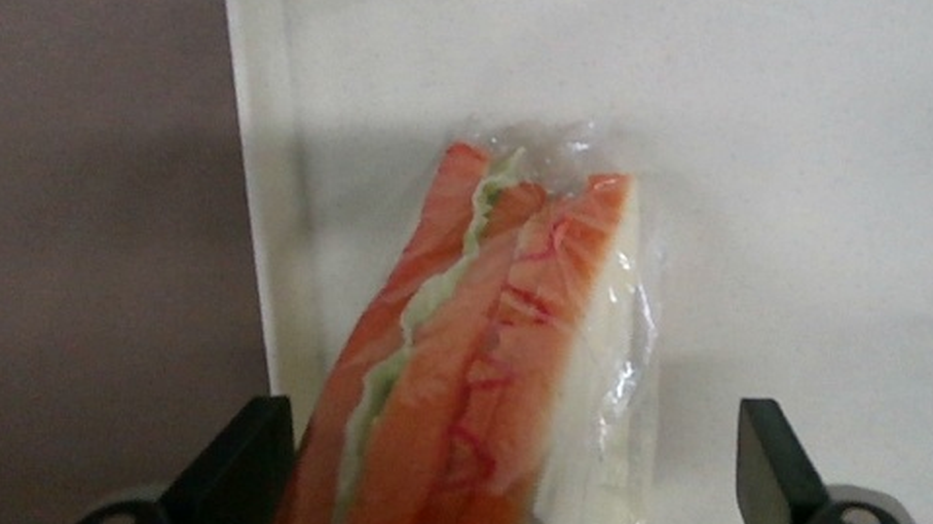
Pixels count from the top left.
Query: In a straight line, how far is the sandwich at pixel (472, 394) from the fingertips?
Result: 27 mm
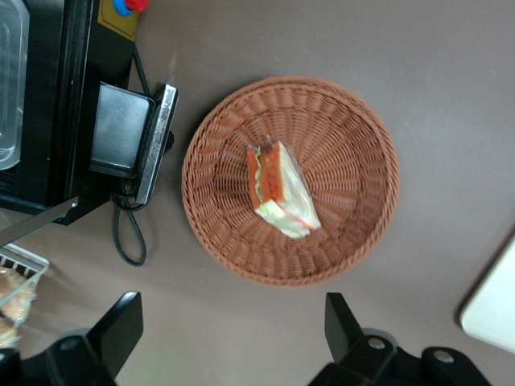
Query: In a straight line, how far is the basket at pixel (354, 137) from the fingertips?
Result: 335 mm
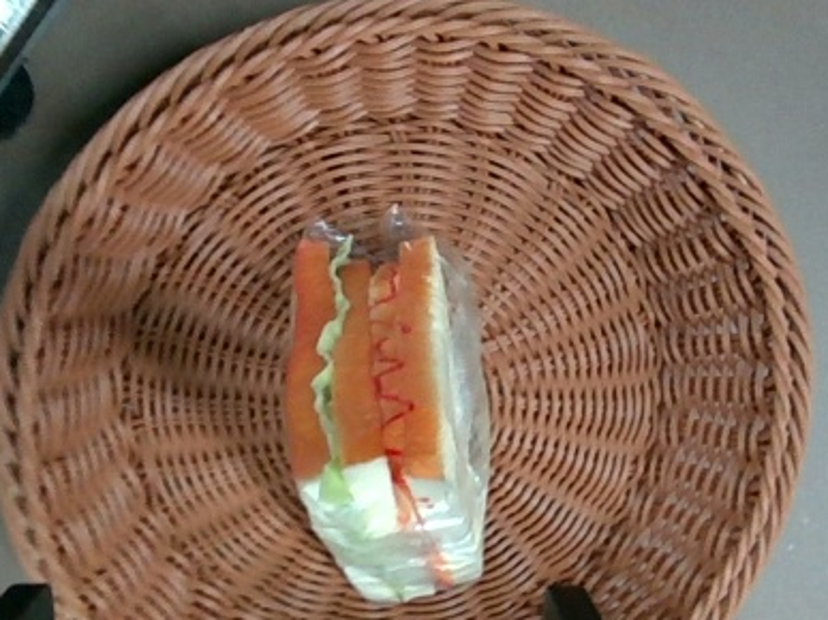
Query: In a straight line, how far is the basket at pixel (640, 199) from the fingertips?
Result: 215 mm
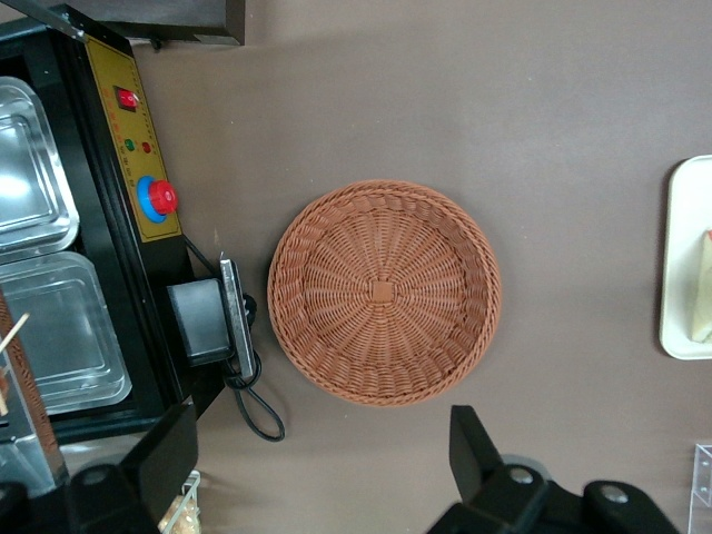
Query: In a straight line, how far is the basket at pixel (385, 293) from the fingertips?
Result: 418 mm
